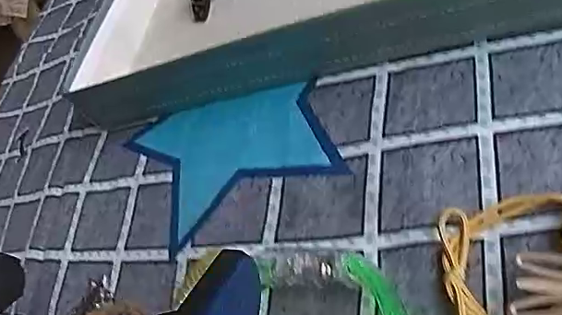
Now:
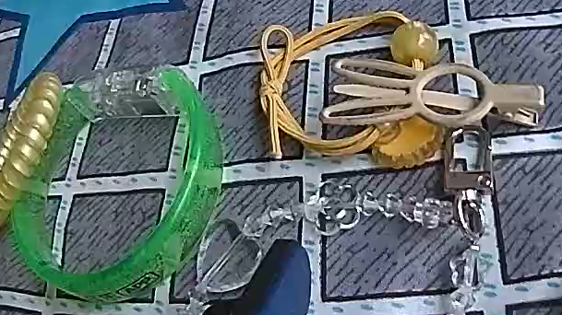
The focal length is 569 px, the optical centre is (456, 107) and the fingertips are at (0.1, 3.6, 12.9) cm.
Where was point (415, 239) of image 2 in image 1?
out of view
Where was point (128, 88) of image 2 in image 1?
[312, 270]
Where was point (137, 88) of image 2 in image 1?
[322, 271]
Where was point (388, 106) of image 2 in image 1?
out of view
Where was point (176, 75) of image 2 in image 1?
[361, 263]
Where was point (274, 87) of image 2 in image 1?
[457, 273]
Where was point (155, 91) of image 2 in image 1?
[341, 276]
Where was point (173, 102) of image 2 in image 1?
[358, 283]
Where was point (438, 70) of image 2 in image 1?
out of view
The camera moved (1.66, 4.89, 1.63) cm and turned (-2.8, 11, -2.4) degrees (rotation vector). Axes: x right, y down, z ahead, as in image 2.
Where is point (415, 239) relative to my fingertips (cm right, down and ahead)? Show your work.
In image 1: out of view, so can't triangulate
Depth: about 13.4 cm
Right of the camera = (x - centre x) * depth / focal length = (415 - 456) * 13.4 / 569 = -1.0 cm
Down from the camera = (y - centre y) * depth / focal length = (239 - 107) * 13.4 / 569 = 3.1 cm
Offset = (right, down, depth) - fingertips = (-1.0, 3.1, 13.4) - (0.1, 3.6, 12.9) = (-1.1, -0.5, 0.5) cm
If I closed now, would that point be between the fingertips? maybe
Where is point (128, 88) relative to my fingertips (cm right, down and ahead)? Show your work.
In image 1: (312, 270)
Lens distortion: too large to triangulate
Depth: about 15.3 cm
Right of the camera: about -10.0 cm
Down from the camera: about -0.6 cm
Offset = (right, down, depth) - fingertips = (-10.0, -0.6, 15.3) - (0.1, 3.6, 12.9) = (-10.1, -4.2, 2.4) cm
If I closed now, would that point be between the fingertips? no
